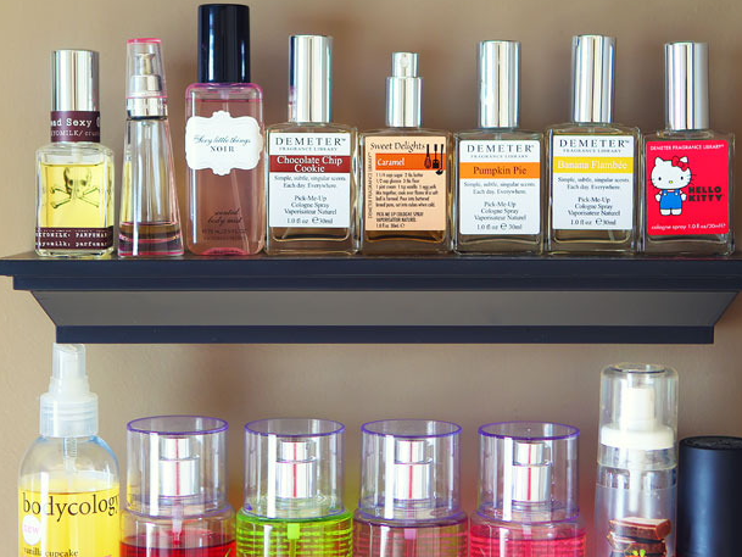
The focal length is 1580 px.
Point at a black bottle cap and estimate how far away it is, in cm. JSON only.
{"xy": [223, 44], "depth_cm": 76.5}
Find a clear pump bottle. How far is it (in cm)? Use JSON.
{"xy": [148, 161], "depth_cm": 76.8}
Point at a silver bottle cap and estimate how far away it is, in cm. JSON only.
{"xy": [592, 78], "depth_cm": 77.2}
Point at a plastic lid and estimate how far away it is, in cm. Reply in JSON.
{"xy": [68, 396], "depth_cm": 75.9}
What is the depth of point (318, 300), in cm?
77.1
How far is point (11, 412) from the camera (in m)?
0.821
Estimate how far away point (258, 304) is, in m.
0.771
